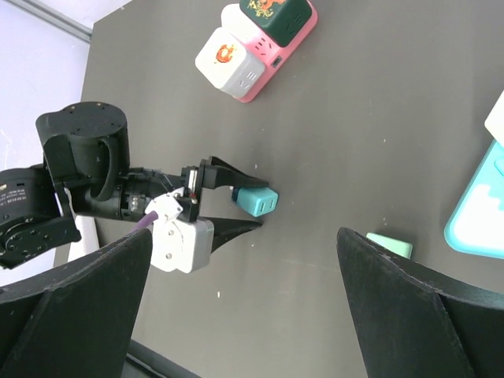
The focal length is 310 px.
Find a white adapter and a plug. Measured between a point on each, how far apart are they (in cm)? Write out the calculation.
White adapter: pixel (224, 61), depth ≈ 36.2 cm
Plug: pixel (257, 201), depth ≈ 36.9 cm
Difference in the image plane ≈ 17.0 cm
Depth difference = 36.9 − 36.2 = 0.7 cm
Total distance = √(difference in the image plane² + depth difference²) = √(17.0² + 0.7²) = 17.0 cm
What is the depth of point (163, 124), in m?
0.566
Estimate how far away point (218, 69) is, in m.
0.368
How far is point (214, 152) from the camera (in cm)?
47.7
